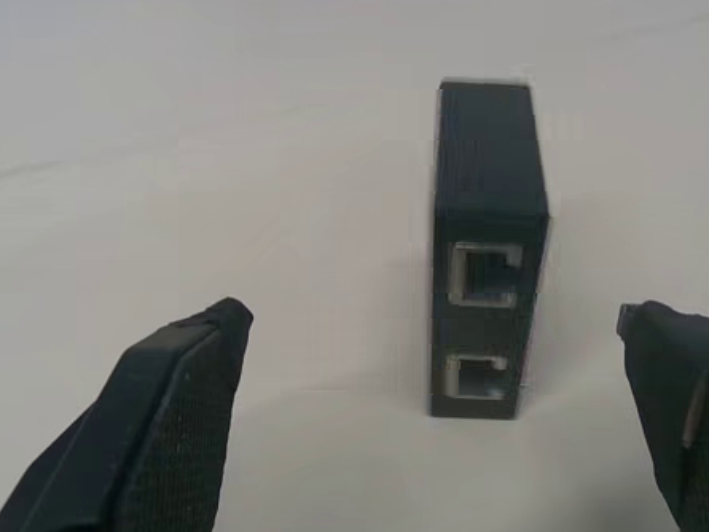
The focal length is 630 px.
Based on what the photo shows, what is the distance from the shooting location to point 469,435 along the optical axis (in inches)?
4.98

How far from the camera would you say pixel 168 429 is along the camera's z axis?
0.068 m

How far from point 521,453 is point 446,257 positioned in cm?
4.3

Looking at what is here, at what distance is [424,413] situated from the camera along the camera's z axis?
13.2 cm

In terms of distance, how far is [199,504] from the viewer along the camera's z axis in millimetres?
78

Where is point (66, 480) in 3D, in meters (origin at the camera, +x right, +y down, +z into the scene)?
(-0.027, 0.020, 0.060)

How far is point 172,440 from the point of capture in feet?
0.229

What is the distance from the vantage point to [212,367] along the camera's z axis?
8.4 centimetres

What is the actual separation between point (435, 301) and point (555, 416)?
0.037 metres

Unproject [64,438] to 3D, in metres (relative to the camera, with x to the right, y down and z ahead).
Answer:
(-0.029, 0.018, 0.065)

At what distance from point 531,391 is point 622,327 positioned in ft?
0.121

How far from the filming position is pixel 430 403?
0.129 m

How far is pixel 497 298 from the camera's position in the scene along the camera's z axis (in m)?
0.113

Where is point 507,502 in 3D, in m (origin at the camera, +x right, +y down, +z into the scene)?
(0.028, 0.043, 0.111)

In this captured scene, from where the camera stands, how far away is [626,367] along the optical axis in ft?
0.321

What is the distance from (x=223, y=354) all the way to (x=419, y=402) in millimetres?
58

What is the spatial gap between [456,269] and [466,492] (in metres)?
0.042
